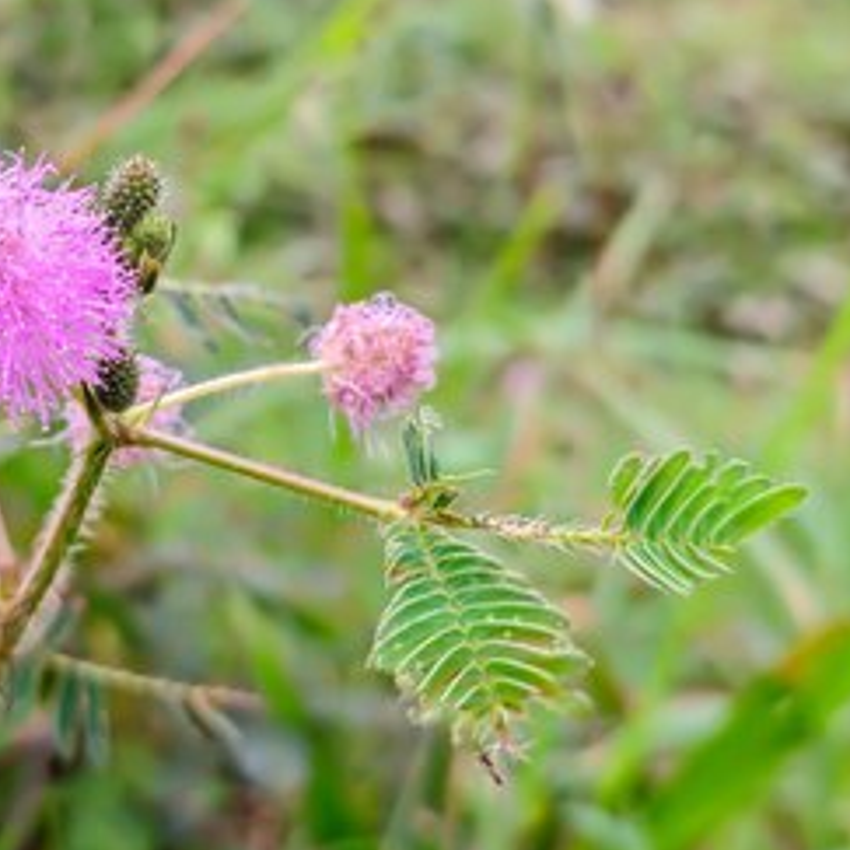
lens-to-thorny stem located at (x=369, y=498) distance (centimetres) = 21.8
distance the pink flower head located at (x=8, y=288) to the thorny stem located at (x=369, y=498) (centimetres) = 3.0
